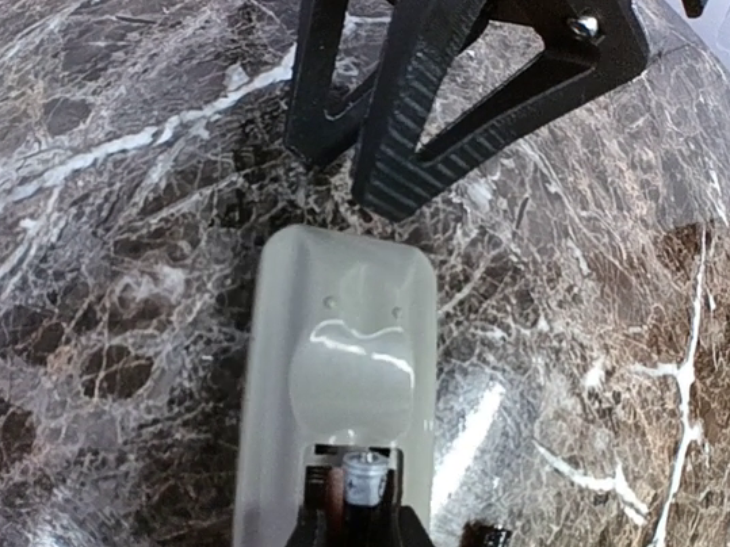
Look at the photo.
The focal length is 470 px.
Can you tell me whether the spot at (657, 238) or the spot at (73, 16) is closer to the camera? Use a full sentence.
The nearer to the camera, of the spot at (657, 238) and the spot at (73, 16), is the spot at (73, 16).

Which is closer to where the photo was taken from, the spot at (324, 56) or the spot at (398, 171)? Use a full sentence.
Comparing the spot at (324, 56) with the spot at (398, 171), the nearer to the camera is the spot at (398, 171).

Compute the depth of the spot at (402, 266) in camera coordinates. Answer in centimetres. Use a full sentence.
From the lens, the spot at (402, 266) is about 12 centimeters away.

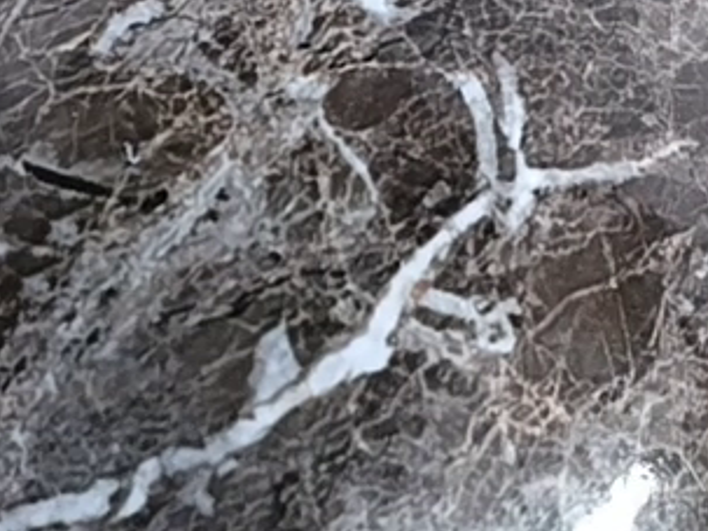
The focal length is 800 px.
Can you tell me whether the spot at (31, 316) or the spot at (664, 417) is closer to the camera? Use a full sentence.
The nearer to the camera, of the spot at (31, 316) and the spot at (664, 417), is the spot at (31, 316).

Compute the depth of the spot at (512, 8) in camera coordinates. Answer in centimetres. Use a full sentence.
From the lens, the spot at (512, 8) is about 16 centimeters away.

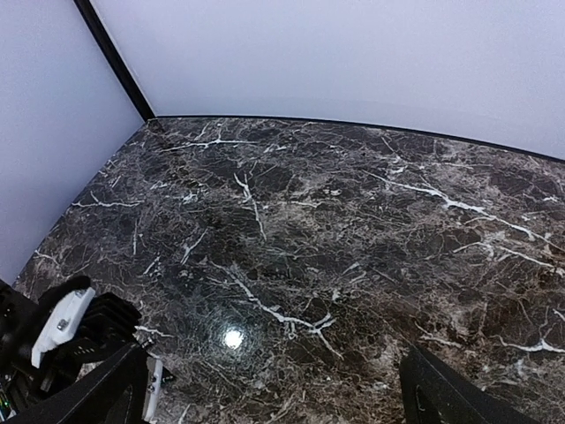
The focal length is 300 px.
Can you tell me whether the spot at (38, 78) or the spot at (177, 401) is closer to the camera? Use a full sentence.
The nearer to the camera, of the spot at (38, 78) and the spot at (177, 401), is the spot at (177, 401).

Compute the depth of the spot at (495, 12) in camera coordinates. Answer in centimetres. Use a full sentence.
From the lens, the spot at (495, 12) is about 28 centimeters away.

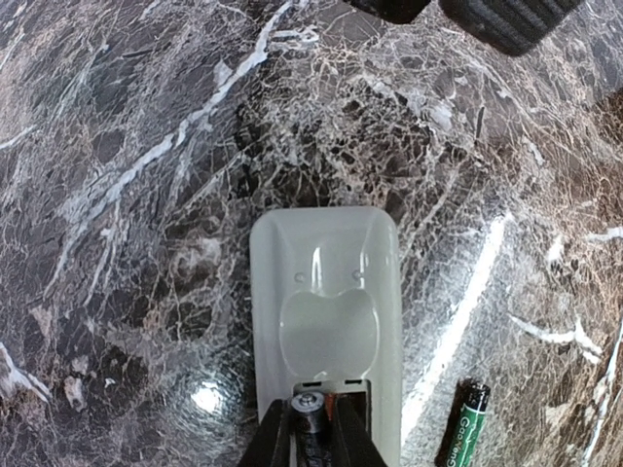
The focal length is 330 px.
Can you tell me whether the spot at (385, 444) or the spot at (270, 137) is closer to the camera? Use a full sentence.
The nearer to the camera, of the spot at (385, 444) and the spot at (270, 137), is the spot at (385, 444).

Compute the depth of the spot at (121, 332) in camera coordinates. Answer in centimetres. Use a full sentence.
From the lens, the spot at (121, 332) is about 12 centimeters away.

